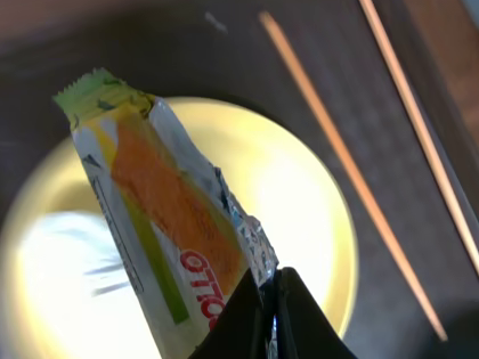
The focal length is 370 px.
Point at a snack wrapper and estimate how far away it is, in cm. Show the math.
Pixel: (192, 241)
Endpoints: (110, 226), (222, 180)
Size in pixels = √((222 - 110)² + (226 - 180)²) = 121 px
Actual size ≈ 3.5 cm
Depth = focal length × actual size / size in pixels = 370 × 3.5 / 121 = 10.7 cm
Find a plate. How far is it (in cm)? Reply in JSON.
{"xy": [65, 302], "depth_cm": 20.0}
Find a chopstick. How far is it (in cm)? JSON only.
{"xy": [367, 5], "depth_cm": 26.6}
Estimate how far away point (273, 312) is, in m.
0.082
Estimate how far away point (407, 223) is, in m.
0.247
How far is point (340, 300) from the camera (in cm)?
21.7
